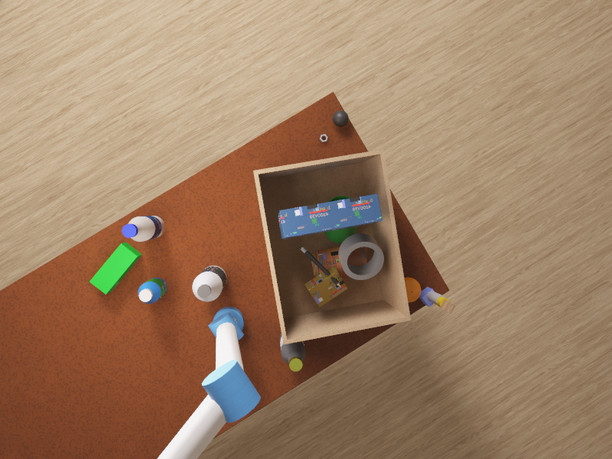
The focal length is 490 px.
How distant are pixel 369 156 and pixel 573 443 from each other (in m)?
2.02

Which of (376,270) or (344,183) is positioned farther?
(344,183)

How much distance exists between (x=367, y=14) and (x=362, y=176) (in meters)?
1.16

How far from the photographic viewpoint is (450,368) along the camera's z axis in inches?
89.09

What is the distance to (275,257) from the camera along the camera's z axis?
1326 mm

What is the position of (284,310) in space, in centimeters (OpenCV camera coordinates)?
(-5.7, 22.1, 133.5)

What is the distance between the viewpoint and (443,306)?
1.22 metres

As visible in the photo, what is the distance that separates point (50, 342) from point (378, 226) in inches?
35.87

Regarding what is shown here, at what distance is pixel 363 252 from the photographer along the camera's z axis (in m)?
1.24

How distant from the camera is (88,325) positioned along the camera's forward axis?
4.254ft

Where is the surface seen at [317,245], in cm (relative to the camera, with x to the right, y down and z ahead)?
(3.2, 4.5, 133.4)

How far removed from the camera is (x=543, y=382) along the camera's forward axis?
2.30 meters

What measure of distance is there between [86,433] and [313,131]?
1.01m

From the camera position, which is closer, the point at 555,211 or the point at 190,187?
the point at 190,187

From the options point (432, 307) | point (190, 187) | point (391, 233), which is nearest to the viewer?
point (391, 233)

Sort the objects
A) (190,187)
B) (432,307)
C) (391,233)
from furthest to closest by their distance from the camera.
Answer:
(432,307)
(190,187)
(391,233)

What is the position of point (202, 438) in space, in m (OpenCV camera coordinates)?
(-0.153, 0.308, 0.724)

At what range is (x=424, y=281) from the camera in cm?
136.6

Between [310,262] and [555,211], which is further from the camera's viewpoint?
[555,211]

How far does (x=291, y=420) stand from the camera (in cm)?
221.3

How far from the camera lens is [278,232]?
1324mm

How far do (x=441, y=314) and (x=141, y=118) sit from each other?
5.204 ft

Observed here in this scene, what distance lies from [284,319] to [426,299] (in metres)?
0.39
